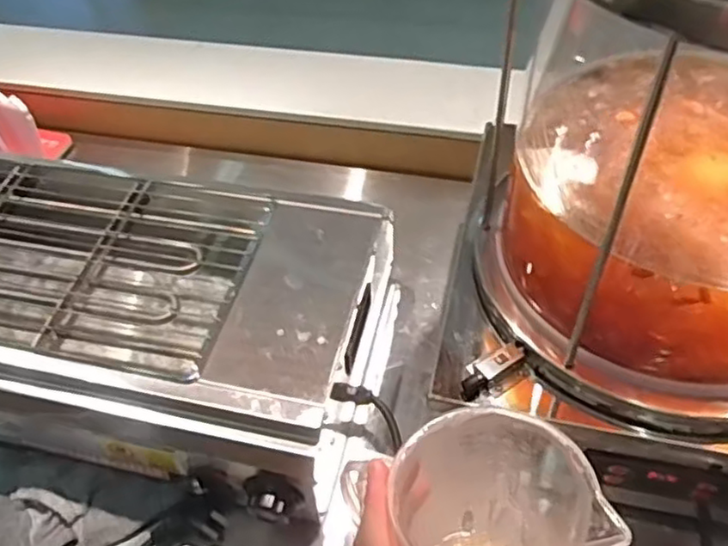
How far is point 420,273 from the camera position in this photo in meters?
0.858

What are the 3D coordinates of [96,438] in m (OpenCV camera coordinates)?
(-0.246, 0.153, 0.604)

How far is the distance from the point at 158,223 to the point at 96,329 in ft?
0.434

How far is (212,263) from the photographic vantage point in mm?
682

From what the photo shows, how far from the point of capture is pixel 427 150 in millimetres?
978

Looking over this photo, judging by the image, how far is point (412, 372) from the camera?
752 mm

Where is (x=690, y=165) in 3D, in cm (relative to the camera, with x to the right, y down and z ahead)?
(25.2, -8.2, 53.0)

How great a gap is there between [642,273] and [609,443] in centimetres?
17.7

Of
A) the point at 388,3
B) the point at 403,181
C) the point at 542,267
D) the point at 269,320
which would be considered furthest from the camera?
the point at 388,3

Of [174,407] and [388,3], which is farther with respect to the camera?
[388,3]

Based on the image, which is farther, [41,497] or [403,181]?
[403,181]

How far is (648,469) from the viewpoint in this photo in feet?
1.879

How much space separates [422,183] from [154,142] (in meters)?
0.437

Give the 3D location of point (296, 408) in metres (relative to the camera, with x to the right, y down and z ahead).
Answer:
(-0.057, 0.115, 0.561)

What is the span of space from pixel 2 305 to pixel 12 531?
24.4cm

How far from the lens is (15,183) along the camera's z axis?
2.446 feet

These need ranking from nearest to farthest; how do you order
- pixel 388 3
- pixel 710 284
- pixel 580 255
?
pixel 710 284 → pixel 580 255 → pixel 388 3

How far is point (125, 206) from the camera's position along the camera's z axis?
0.723 meters

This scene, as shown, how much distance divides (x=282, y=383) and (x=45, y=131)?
2.202 feet

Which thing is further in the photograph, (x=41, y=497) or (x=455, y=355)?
(x=41, y=497)

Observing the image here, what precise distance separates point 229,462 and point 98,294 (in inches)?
8.82

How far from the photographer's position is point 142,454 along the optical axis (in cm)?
60.0

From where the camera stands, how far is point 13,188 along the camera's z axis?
0.740m
